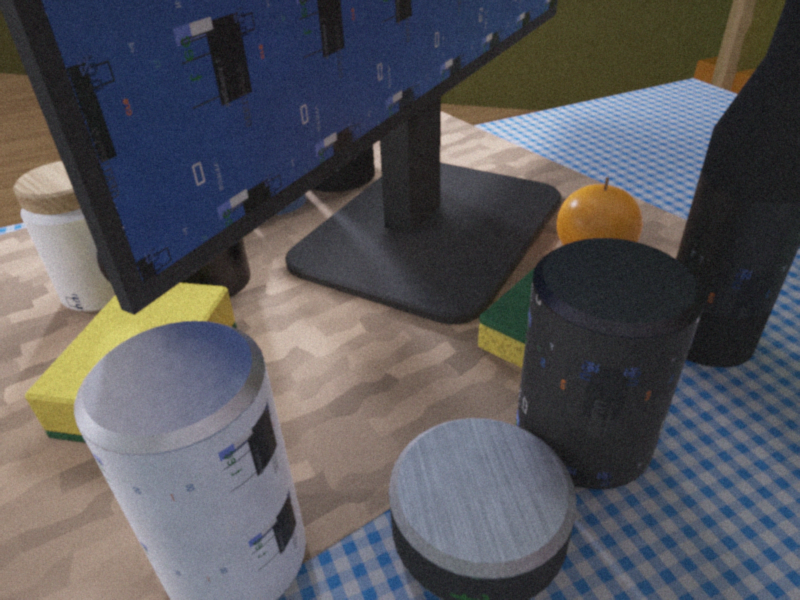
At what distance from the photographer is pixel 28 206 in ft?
1.293

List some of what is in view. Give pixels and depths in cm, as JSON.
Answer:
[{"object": "monitor", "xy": [269, 125], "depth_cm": 29.8}]

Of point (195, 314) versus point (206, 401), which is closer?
point (206, 401)

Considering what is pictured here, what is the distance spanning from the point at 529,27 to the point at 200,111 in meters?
0.429

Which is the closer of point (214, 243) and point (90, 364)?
point (214, 243)

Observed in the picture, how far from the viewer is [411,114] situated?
424 mm

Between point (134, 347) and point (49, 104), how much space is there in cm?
8.9

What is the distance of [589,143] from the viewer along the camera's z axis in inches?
25.84

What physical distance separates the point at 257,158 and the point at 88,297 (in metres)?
0.215

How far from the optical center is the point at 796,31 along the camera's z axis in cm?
28.0

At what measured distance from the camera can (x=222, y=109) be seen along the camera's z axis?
0.269 m

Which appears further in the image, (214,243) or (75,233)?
(75,233)

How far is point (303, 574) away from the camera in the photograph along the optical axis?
0.283 m

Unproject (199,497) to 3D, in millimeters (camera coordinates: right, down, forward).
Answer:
(-69, 68, 211)

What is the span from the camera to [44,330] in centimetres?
43.4

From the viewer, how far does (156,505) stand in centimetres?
21.0

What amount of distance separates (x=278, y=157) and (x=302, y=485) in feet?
0.562

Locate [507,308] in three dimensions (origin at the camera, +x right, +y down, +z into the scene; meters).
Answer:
(0.069, 0.005, 0.391)
